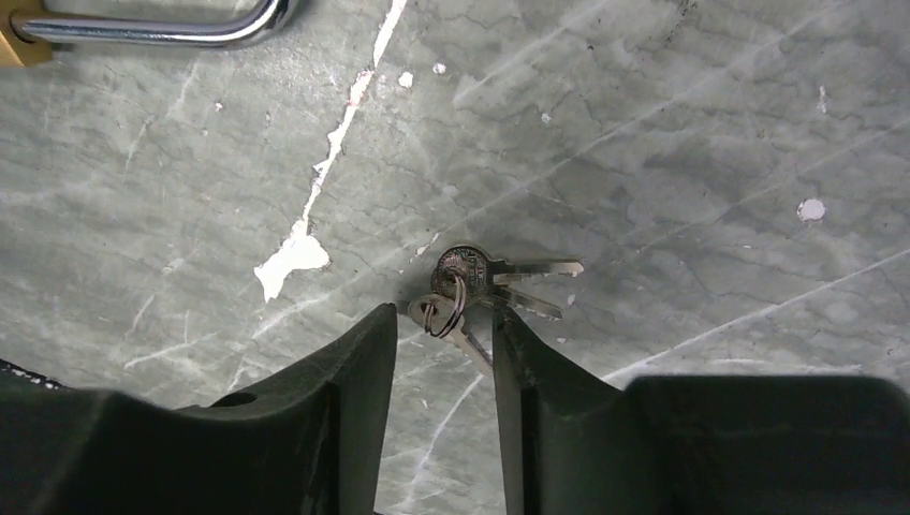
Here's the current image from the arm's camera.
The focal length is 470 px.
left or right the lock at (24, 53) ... Left
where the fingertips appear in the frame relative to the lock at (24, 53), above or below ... Below
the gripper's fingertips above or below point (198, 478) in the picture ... Above
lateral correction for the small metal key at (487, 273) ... Right
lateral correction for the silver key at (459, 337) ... 0.5 centimetres to the right
